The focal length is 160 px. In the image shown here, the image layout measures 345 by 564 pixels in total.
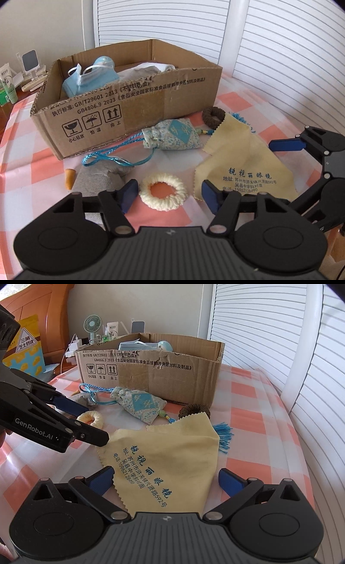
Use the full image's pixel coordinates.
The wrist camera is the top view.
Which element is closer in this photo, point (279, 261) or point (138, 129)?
point (279, 261)

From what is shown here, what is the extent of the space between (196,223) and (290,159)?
0.174m

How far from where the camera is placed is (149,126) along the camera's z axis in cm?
21.1

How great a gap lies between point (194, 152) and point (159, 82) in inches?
3.64

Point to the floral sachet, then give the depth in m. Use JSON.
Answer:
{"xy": [172, 135], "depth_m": 0.183}

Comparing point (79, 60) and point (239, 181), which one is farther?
point (79, 60)

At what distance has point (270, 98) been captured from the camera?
0.373 metres

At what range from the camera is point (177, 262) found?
0.042 m

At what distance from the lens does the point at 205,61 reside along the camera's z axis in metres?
0.227

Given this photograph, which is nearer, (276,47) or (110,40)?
(276,47)

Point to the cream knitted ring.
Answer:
(162,192)

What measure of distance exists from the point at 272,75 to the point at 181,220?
411mm

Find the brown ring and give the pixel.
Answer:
(213, 113)

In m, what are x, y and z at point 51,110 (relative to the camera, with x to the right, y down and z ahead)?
(-0.114, -0.032, 0.120)

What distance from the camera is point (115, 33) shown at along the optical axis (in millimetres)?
608

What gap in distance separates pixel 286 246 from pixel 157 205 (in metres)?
0.117

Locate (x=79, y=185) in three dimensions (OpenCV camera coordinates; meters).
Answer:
(-0.090, 0.041, 0.138)

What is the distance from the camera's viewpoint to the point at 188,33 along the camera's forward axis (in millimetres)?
437

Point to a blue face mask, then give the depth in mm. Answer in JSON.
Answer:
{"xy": [90, 79], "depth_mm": 193}

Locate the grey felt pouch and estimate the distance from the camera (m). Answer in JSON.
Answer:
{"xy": [99, 178], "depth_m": 0.140}

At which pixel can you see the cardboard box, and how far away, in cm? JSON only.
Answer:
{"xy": [133, 107], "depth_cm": 17.6}

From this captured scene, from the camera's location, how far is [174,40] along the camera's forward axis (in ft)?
1.579

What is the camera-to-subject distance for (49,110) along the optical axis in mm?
119
